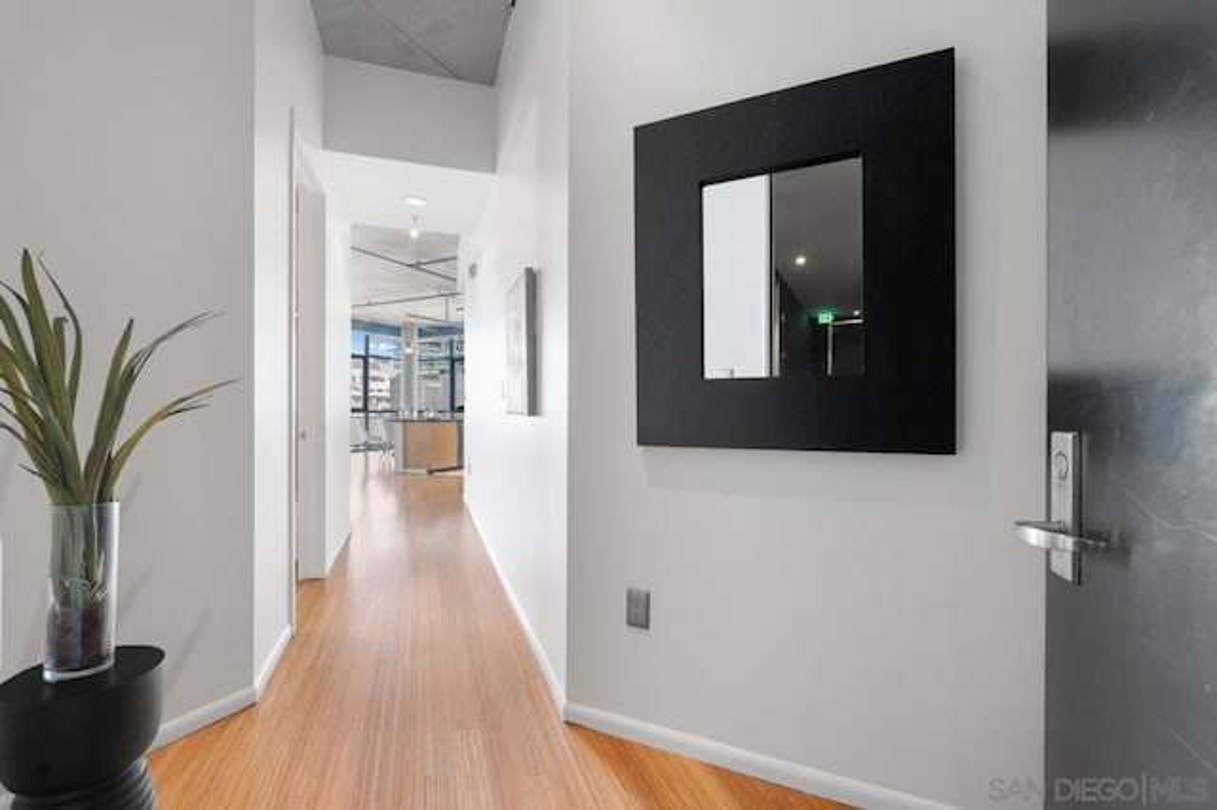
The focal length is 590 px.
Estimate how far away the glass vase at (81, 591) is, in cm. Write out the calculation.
Opposite edges: (86, 505), (77, 677)
True span ≈ 37.7 cm
Span in the image = √((86 - 77)² + (677 - 505)²) = 172 px
Depth = focal length × true span / span in the image = 590 × 37.7 / 172 = 129.3 cm
